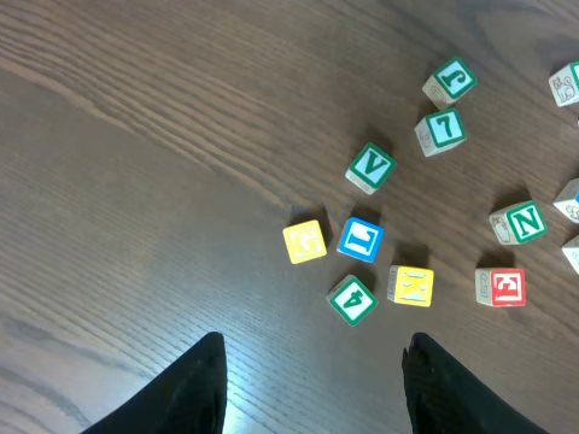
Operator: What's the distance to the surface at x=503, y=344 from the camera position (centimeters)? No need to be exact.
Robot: 34 centimeters.
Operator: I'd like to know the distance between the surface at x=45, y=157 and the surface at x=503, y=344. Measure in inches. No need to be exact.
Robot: Around 18 inches.
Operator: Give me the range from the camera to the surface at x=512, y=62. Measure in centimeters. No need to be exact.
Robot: About 36 centimeters from the camera.
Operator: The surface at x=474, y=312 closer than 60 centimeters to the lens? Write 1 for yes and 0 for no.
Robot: 1
